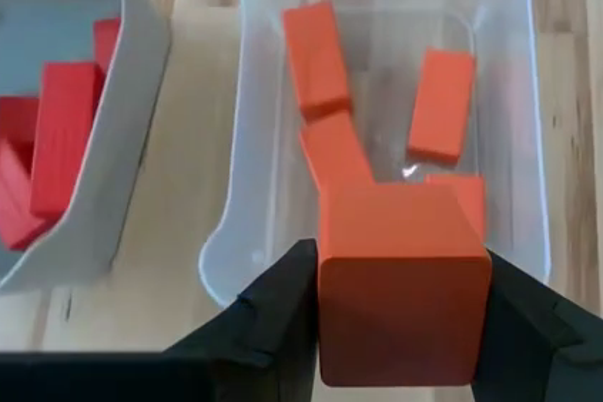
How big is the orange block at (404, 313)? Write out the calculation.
True size ~ 4.2 cm
Opposite edges: (404, 184), (404, 385)
Apparent size = 385 - 184 = 201 px
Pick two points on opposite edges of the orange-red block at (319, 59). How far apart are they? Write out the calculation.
True size ~ 2.9 cm
Opposite edges: (289, 66), (340, 55)
Apparent size = sqrt((340 - 289)**2 + (66 - 55)**2) = 52 px
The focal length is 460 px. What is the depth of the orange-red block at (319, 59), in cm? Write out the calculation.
Depth = focal length * true size / apparent size = 460 * 2.9 / 52 = 25.7 cm
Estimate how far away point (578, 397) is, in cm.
5.7
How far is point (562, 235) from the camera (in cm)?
25.3
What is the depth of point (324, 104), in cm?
25.1
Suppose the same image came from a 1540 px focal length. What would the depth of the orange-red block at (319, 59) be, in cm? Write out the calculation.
Depth = focal length * true size / apparent size = 1540 * 2.9 / 52 = 85.9 cm
